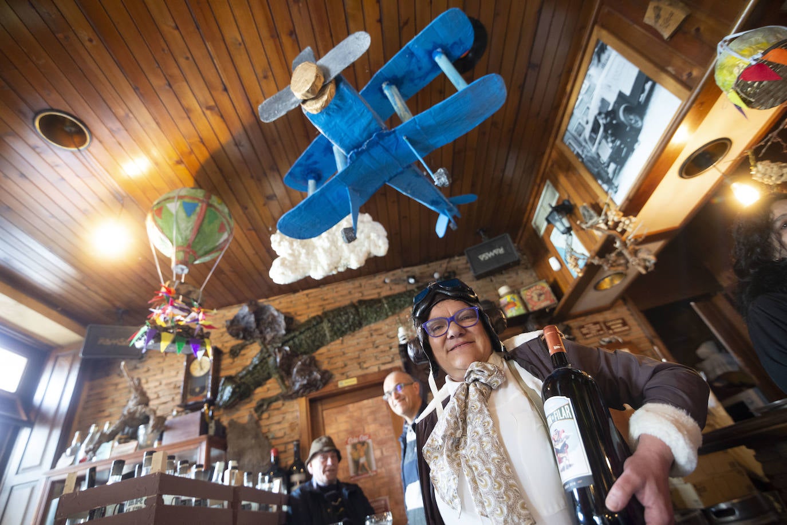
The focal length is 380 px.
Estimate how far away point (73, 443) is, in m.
3.787
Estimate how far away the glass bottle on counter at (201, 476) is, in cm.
210.9
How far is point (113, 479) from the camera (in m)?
1.580
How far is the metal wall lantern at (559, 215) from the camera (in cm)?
394.3
